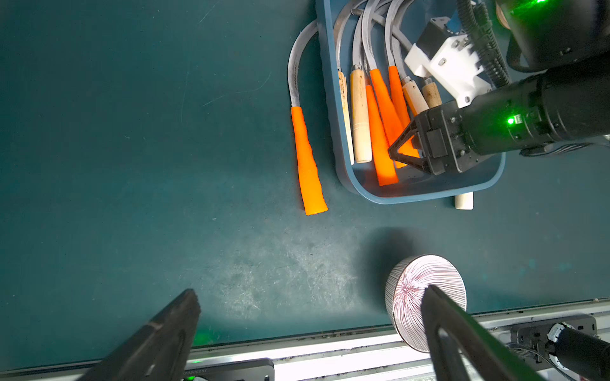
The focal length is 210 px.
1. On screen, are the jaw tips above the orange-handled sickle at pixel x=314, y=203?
no
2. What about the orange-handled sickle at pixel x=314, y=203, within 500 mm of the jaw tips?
yes
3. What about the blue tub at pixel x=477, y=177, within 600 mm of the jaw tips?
yes
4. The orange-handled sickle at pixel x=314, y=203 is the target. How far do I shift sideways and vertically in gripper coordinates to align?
right 16 mm; down 62 mm
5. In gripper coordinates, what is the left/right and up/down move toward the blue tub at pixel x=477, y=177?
right 251 mm; down 40 mm
